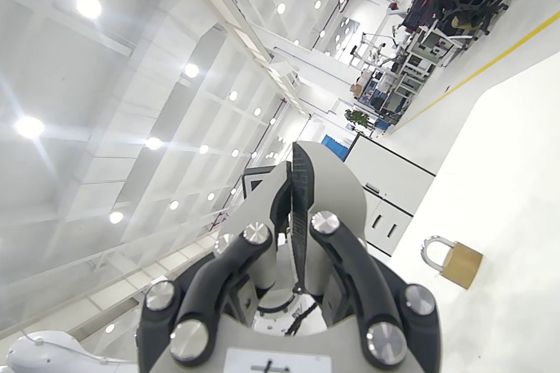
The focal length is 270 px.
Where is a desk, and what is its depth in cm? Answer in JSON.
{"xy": [535, 147], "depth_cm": 29.0}
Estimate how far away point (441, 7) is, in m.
3.59
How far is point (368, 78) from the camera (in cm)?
553.2
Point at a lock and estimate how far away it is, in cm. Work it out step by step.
Pixel: (455, 263)
Endpoints: (440, 275), (458, 242)
Apparent span = √((458 − 440)² + (275 − 242)²) = 38 px
True span ≈ 4.3 cm
Depth = focal length × true span / apparent span = 270 × 4.3 / 38 = 30.6 cm
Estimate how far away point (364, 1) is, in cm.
572.1
